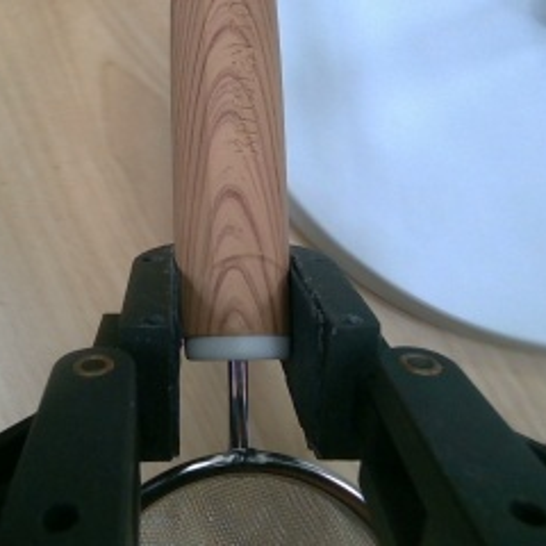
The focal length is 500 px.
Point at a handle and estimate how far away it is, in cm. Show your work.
Position in the image: (228, 83)
Edges: (176, 181), (283, 178)
Size in pixels = √((283 − 176)² + (181 − 178)²) = 107 px
Actual size ≈ 2.1 cm
Distance = focal length × actual size / size in pixels = 500 × 2.1 / 107 = 9.8 cm
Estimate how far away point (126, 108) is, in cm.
16.1
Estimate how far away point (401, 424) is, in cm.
6.4
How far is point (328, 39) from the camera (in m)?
0.150
